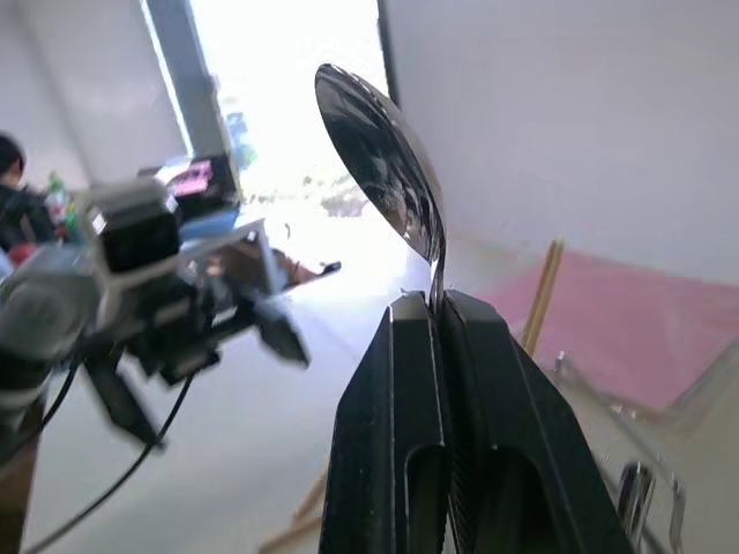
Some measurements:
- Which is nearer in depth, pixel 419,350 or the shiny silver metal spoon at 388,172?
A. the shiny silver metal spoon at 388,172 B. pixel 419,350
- B
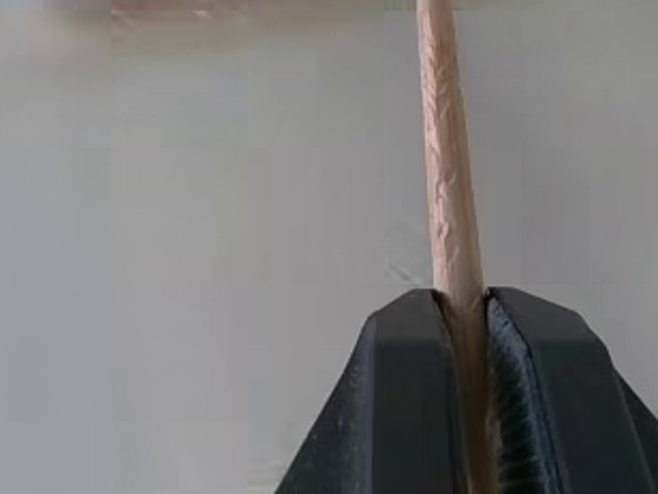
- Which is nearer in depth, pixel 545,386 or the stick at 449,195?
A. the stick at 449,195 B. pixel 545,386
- B
